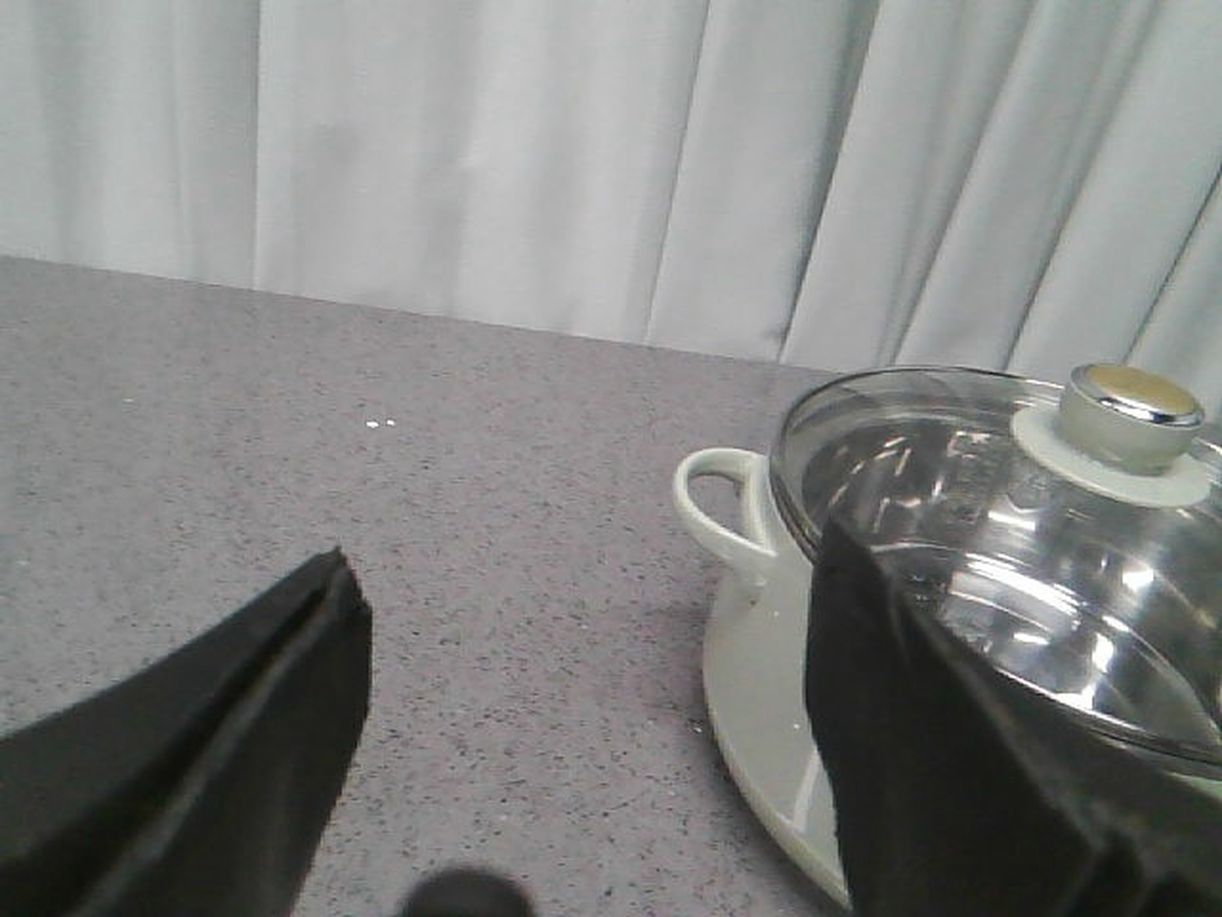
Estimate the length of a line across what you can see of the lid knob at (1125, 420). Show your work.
Actual size ≈ 3.8 cm
Opposite edges: (1107, 463), (1147, 373)
Size in the image = sqrt((1147 - 1107)^2 + (463 - 373)^2) = 98 px
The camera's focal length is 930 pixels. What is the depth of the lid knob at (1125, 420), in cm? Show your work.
Distance = focal length * actual size / size in the image = 930 * 3.8 / 98 = 36.1 cm
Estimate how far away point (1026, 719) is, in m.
0.080
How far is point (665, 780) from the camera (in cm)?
40.0
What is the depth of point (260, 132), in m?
0.695
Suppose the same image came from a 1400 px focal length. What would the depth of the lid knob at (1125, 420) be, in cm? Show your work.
Distance = focal length * actual size / size in the image = 1400 * 3.8 / 98 = 54.3 cm
